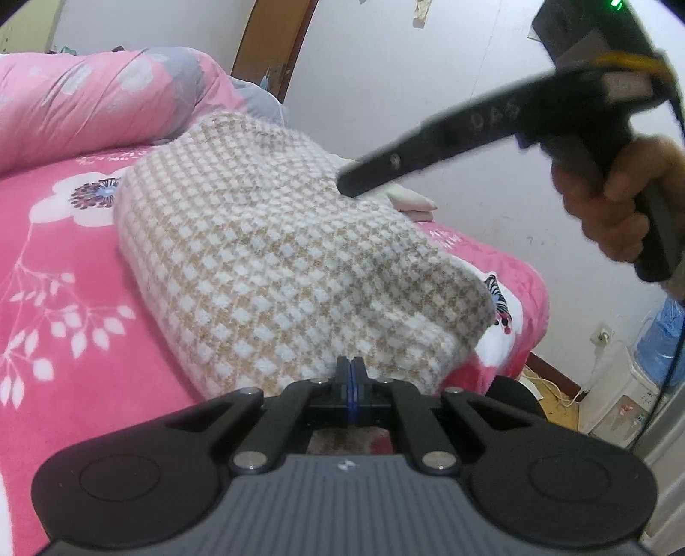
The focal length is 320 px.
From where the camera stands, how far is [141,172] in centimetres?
22.1

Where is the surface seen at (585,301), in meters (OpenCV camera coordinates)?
(1.045, 0.044, 1.091)

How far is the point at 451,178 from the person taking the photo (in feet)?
4.513

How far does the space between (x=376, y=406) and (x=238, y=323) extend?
0.093 m

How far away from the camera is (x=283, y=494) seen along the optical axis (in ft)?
0.169

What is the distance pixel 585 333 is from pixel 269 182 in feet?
4.753

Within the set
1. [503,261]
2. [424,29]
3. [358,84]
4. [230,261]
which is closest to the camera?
[230,261]

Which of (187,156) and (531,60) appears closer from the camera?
(187,156)

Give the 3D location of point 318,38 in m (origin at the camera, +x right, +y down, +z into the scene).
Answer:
(-0.160, -1.663, 1.609)

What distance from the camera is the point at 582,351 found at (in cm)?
112.6

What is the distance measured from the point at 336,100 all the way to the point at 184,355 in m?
1.910

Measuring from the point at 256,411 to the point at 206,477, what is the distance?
34 millimetres

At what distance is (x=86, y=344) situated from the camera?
159 millimetres

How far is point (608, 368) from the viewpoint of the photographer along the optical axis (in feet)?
3.371

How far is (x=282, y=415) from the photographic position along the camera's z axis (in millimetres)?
80

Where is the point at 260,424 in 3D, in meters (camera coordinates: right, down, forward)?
(-0.021, 0.034, 0.074)

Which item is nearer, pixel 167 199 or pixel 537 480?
pixel 537 480

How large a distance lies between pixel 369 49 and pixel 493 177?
1.019 m

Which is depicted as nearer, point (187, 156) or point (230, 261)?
point (230, 261)

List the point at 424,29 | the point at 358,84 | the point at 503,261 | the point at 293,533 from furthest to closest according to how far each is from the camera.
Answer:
1. the point at 358,84
2. the point at 424,29
3. the point at 503,261
4. the point at 293,533

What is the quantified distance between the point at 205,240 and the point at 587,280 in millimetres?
1432

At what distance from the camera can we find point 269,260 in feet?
0.611

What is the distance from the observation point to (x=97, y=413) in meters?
0.126
